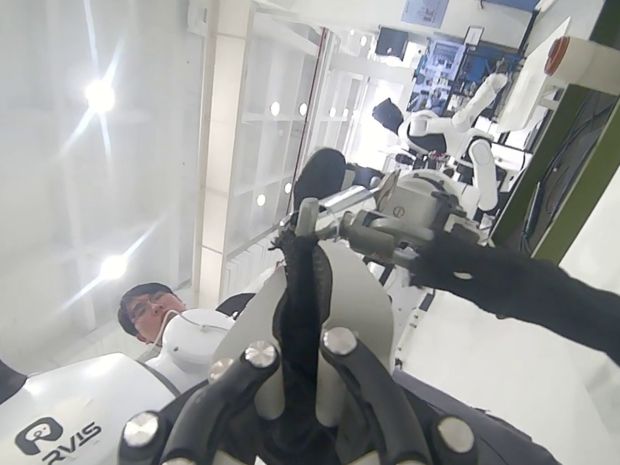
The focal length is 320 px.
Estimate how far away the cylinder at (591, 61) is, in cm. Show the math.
True span ≈ 7.8 cm
Opposite edges: (584, 86), (597, 43)
Apparent span = √((597 − 584)² + (86 − 43)²) = 45 px
Distance from the camera = focal length × true span / apparent span = 320 × 7.8 / 45 = 55.5 cm
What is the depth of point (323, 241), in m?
0.123
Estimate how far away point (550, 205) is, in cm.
73.0
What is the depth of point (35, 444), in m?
0.239
